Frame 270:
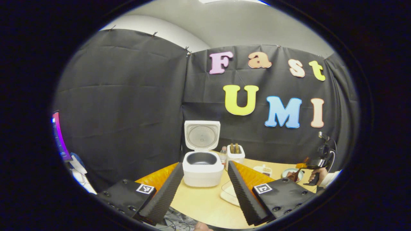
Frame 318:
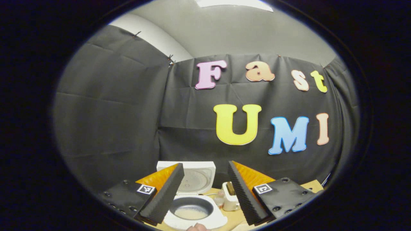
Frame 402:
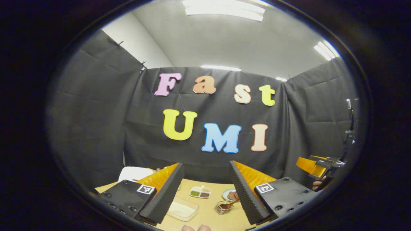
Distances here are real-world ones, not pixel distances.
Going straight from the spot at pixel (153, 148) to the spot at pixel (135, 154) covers 212 millimeters.
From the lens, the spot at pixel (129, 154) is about 675 millimeters away.
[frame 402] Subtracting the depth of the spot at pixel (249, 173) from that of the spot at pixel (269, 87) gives 655 millimeters.
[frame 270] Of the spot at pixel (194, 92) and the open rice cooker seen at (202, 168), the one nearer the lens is the open rice cooker seen at (202, 168).
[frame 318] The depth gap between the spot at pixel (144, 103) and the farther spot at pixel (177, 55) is 1438 millimeters.
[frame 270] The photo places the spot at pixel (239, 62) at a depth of 987 millimeters.
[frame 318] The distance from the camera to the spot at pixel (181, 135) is 896 millimeters.
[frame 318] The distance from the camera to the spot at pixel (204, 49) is 2440 millimeters.
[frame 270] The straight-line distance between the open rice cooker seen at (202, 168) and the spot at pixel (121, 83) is 996 millimeters.
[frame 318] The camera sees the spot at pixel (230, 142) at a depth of 746 millimeters.
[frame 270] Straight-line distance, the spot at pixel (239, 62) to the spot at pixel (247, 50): 247 millimeters.
